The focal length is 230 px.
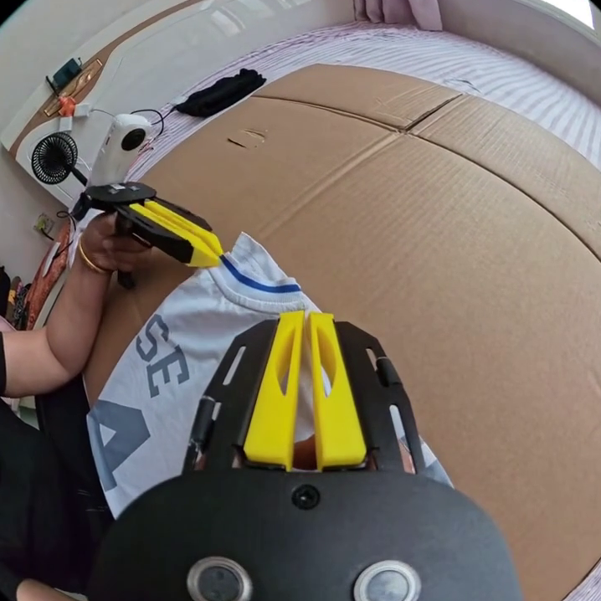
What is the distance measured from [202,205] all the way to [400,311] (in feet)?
1.572

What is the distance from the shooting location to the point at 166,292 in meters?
0.416

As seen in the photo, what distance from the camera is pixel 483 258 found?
277 millimetres

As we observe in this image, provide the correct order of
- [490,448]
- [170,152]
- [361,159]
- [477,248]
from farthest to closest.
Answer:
[170,152], [361,159], [477,248], [490,448]

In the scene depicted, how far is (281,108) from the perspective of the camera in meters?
0.622

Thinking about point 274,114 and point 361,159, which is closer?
point 361,159

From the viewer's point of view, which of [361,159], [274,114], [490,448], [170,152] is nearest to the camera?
[490,448]

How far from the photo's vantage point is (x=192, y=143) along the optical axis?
70.8 centimetres

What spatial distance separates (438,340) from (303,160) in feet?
1.448

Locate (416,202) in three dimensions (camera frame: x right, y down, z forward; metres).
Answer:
(0.191, -0.166, 0.344)

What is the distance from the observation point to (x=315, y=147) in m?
0.474

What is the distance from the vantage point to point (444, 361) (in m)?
0.246

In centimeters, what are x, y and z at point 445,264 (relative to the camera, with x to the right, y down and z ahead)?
(20.3, -5.3, 29.1)

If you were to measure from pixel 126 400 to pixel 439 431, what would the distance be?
1.695 ft

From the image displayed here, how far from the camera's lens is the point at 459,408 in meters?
0.218

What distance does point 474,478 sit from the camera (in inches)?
6.97

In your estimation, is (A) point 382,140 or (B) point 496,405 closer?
(B) point 496,405

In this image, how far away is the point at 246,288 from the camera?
0.314 metres

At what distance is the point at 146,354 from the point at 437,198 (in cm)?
57.2

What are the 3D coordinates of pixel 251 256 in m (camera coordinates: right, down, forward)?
(-0.072, -0.066, 0.339)

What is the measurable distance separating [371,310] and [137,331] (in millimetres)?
445

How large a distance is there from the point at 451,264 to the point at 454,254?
2.0 cm

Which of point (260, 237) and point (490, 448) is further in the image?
point (260, 237)
